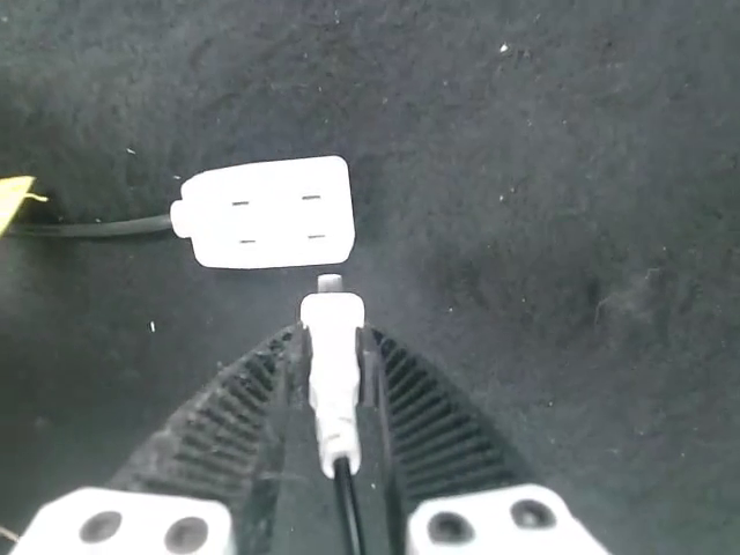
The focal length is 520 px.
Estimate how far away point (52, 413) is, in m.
0.20
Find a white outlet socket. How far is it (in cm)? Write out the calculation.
Pixel: (268, 213)
Edge pixels: (172, 225), (352, 208)
Size in pixels = sqrt((352 - 172)^2 + (225 - 208)^2) = 181 px
True size ≈ 5.5 cm
Distance = focal length * true size / size in pixels = 520 * 5.5 / 181 = 15.8 cm
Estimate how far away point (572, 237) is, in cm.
17.4
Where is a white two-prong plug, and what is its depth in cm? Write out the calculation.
Pixel: (332, 377)
Edge pixels: (309, 376), (360, 376)
Size in pixels = 360 - 309 = 51 px
True size ≈ 1.2 cm
Distance = focal length * true size / size in pixels = 520 * 1.2 / 51 = 12.2 cm
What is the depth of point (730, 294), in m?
0.18
